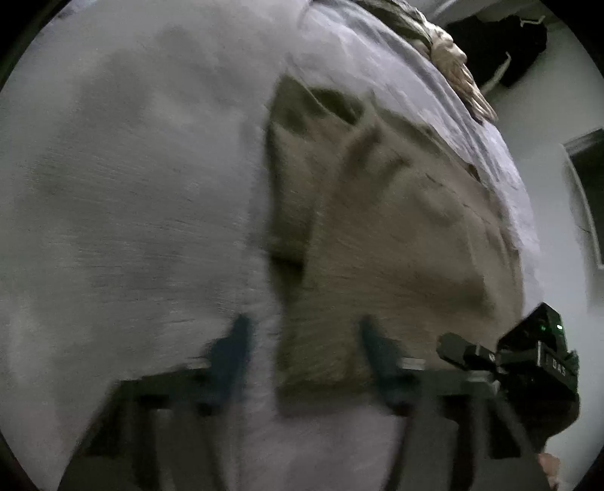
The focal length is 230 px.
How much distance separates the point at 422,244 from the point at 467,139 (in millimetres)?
311

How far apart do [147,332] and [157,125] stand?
0.117m

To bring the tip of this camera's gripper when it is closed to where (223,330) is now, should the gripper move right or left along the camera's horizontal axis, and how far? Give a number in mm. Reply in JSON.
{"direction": "left", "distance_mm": 41}

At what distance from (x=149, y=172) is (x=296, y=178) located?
93 millimetres

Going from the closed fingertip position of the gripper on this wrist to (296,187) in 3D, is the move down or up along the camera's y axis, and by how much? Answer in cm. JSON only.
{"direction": "up", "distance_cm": 8.0}

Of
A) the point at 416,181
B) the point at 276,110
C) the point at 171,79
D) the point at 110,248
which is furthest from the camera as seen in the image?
the point at 416,181

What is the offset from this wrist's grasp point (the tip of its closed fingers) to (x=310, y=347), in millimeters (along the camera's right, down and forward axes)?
(4, 19, 2)

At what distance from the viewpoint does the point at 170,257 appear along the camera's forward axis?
103mm

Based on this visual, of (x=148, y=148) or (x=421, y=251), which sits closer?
(x=148, y=148)

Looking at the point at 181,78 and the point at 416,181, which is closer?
the point at 181,78

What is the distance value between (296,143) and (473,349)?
190mm

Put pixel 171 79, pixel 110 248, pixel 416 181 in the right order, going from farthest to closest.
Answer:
pixel 416 181, pixel 171 79, pixel 110 248

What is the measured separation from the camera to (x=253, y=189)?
13.7 cm

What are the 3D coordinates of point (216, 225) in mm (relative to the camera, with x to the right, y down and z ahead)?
(-48, -17, 121)

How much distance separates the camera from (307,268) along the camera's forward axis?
138 mm

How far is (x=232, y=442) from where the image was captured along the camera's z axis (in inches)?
3.94

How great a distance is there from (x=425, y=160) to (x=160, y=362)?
0.299 m

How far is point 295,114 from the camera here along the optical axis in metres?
0.163

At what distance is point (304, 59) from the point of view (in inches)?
7.53

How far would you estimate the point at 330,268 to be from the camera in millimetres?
146

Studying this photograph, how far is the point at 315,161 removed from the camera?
160 millimetres

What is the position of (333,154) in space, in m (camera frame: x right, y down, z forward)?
(0.023, -0.080, 0.169)

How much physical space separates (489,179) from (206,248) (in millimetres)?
471

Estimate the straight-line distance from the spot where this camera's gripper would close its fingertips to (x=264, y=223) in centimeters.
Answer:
6.0

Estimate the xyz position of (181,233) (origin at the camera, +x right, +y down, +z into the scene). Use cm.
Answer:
(-6.3, -1.2, 10.9)

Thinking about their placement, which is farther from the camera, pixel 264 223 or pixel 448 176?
pixel 448 176

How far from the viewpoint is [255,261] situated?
13.2 cm
